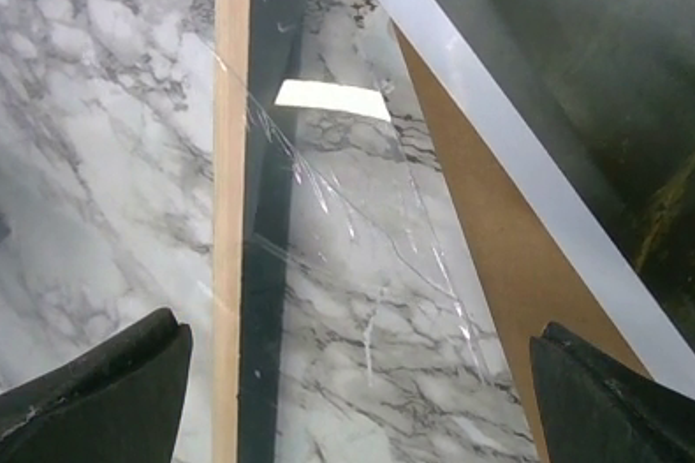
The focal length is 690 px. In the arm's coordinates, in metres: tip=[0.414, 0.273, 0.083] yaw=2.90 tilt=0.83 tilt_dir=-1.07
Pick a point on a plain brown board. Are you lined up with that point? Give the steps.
Plain brown board: at (532, 286)
Where the gripper would land, going straight down: (491, 263)
Offset right in the picture ~ 0.013 m
Offset up in the picture ~ -0.004 m
Picture right, in the arm's axes = (cos(yaw), sin(yaw)) = (cos(2.90), sin(2.90)) = (-0.971, 0.239)
Picture up, in the arm's axes = (-sin(yaw), cos(yaw)) = (-0.239, -0.971)
Move = offset right * picture right + offset up * picture up = 0.013 * (-0.971, 0.239) + (-0.004) * (-0.239, -0.971) = (-0.012, 0.007) m
Goal = tip + move = (0.414, 0.273) + (-0.012, 0.007) = (0.402, 0.280) m
Distance to move = sqrt((-0.012)**2 + 0.007**2) = 0.014 m
Lined up (within 0.02 m)? 0.014 < 0.02, so yes
